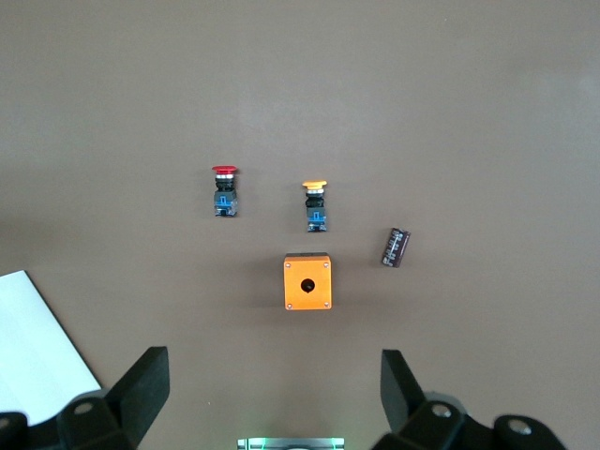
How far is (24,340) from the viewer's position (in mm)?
561

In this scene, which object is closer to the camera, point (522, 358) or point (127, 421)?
point (127, 421)

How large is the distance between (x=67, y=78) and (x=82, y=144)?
4.16 inches

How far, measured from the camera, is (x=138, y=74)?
0.575 meters

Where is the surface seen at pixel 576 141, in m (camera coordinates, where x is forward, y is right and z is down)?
(0.584, 0.445, -0.139)

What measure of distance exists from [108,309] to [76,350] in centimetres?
9.8

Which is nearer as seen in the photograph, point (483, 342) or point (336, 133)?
point (336, 133)

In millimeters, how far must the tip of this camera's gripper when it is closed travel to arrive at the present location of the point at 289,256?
450

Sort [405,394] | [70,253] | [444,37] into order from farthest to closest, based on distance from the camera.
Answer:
1. [70,253]
2. [444,37]
3. [405,394]

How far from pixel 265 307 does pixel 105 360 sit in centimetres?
30.8

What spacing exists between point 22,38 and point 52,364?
523mm

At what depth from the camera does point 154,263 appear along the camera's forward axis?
2.035 feet

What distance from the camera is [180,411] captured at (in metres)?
0.660

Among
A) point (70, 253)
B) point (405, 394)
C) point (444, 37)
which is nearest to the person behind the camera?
point (405, 394)

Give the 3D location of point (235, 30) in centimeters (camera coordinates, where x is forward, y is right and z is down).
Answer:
(56.4, -10.4, -30.7)

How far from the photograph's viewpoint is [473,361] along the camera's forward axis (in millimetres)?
641

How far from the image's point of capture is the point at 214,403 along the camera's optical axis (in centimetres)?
65.8

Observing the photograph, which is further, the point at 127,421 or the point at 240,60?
the point at 240,60

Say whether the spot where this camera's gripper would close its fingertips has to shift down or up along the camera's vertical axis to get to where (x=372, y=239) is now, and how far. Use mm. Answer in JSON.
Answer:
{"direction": "up", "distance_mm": 38}

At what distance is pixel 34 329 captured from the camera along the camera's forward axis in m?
0.585

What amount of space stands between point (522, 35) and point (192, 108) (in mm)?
532

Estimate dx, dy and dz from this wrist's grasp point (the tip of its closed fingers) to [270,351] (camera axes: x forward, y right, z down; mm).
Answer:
(478, -46, 161)

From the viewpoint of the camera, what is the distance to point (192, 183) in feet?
1.968

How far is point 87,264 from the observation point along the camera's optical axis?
622 mm

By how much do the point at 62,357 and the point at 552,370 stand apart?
85.5 centimetres

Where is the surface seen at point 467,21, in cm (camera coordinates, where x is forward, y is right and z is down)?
(55.8, 25.6, -31.9)

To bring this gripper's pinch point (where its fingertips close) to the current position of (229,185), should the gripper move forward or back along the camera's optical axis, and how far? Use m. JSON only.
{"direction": "forward", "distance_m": 0.407}
